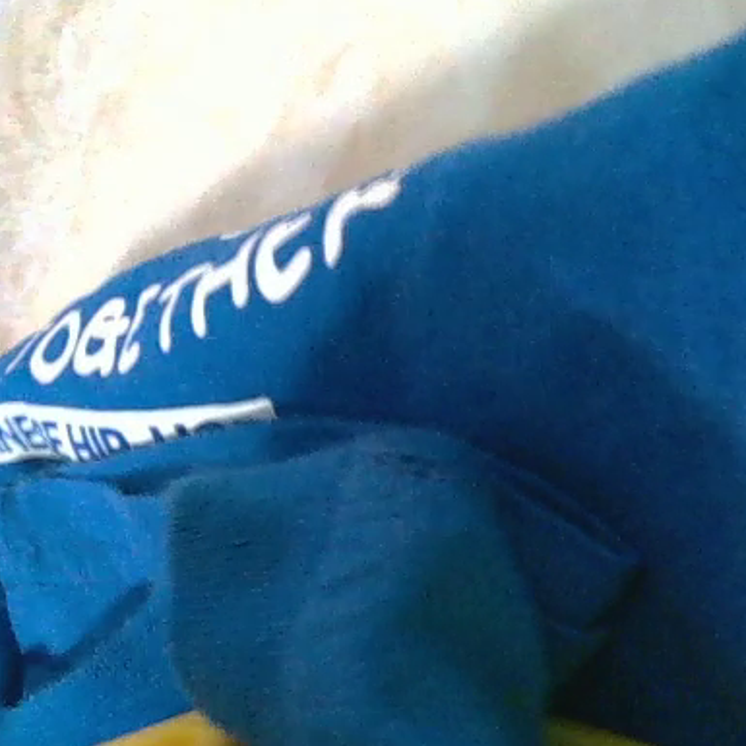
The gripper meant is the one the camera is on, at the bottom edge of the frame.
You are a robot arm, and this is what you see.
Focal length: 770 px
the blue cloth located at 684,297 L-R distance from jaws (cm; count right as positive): 3
